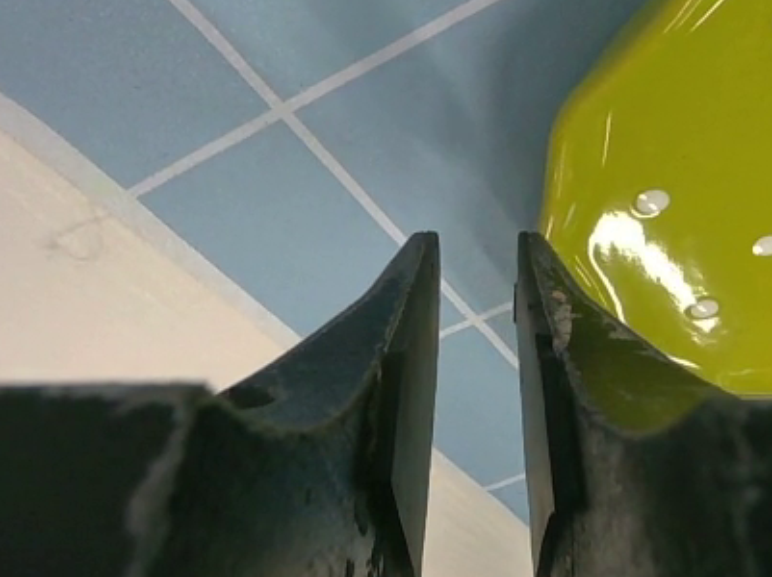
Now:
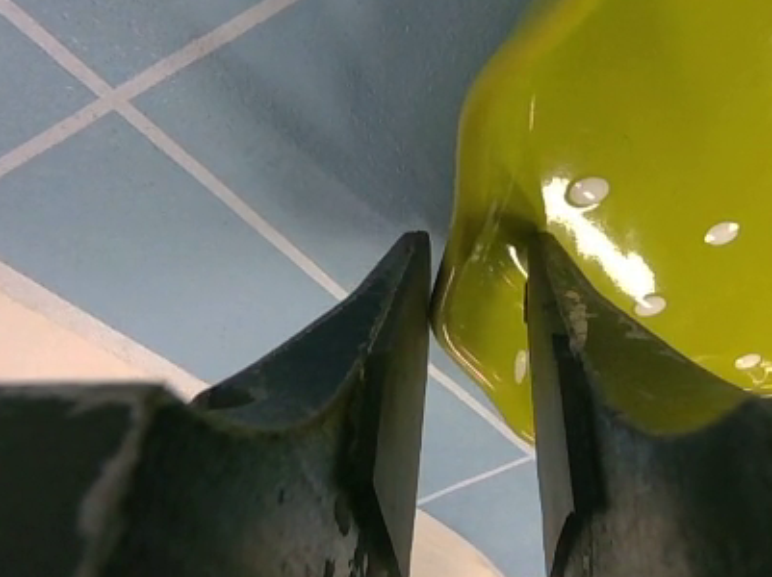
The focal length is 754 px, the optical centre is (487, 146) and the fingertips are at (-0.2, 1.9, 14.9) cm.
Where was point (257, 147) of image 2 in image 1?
[385, 154]
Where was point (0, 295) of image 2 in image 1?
[175, 265]
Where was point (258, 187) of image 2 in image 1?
[383, 188]
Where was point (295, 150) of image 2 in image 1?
[415, 159]
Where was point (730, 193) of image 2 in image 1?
out of view
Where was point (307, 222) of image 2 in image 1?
[419, 219]
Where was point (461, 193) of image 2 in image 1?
[547, 195]
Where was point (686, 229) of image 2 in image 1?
[735, 240]
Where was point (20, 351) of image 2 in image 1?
[180, 315]
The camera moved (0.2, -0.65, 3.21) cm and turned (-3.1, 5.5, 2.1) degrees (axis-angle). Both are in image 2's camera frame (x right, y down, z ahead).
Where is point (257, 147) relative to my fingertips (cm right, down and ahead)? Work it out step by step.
In image 1: (385, 154)
Lens distortion: small
With the camera's turn undone = (385, 154) rotated by (3.1, -5.5, -2.1) degrees = (310, 118)
Disparity in x = 310 - 257 = 53 px
Pixels from centre = 310 - 487 = -177 px
Depth = (focal length × move right - pixels from centre × move ahead) / disparity = (754 × 0.2 - (-177) × 3.21) / 53 = (150.8 - (-568.17)) / 53 = 718.97 / 53 = 13.6 cm
Right of the camera = (x - centre x) × depth / focal length = (257 - 487) × 13.6 / 754 = -4.1 cm
Down from the camera = (y - centre y) × depth / focal length = (147 - 146) × 13.6 / 754 = 0.0 cm
Offset = (right, down, depth) - fingertips = (-4.1, 0.0, 13.6) - (-0.2, 1.9, 14.9) = (-3.9, -1.9, -1.3) cm
Would the fingertips close on that exact spot? no
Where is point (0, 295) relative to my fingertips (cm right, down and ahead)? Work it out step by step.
In image 1: (175, 265)
Lens distortion: small
With the camera's turn undone = (175, 265) rotated by (3.1, -5.5, -2.1) degrees = (93, 241)
Disparity in x = 93 - 0 = 93 px
Pixels from centre = 93 - 487 = -394 px
Depth = (focal length × move right - pixels from centre × move ahead) / disparity = (754 × 0.2 - (-394) × 3.21) / 93 = (150.8 - (-1264.74)) / 93 = 1415.54 / 93 = 15.2 cm
Right of the camera = (x - centre x) × depth / focal length = (0 - 487) × 15.2 / 754 = -9.8 cm
Down from the camera = (y - centre y) × depth / focal length = (295 - 146) × 15.2 / 754 = 3.0 cm
Offset = (right, down, depth) - fingertips = (-9.8, 3.0, 15.2) - (-0.2, 1.9, 14.9) = (-9.6, 1.1, 0.3) cm
Would the fingertips close on that exact spot? no
